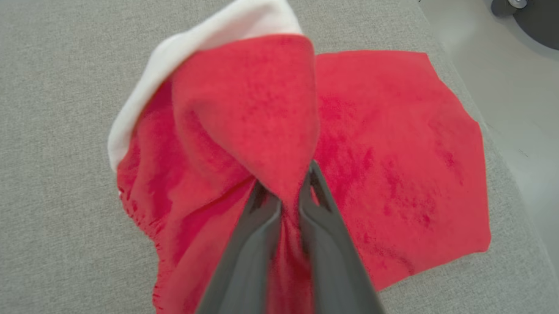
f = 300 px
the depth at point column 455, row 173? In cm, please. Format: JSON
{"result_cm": 23.5}
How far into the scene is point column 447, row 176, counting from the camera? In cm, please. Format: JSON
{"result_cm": 23.4}
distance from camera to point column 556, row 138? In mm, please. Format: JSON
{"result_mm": 632}
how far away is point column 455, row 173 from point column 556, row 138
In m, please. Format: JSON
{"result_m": 0.610}
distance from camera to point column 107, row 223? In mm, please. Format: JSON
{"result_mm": 231}
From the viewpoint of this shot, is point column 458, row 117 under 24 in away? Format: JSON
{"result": true}
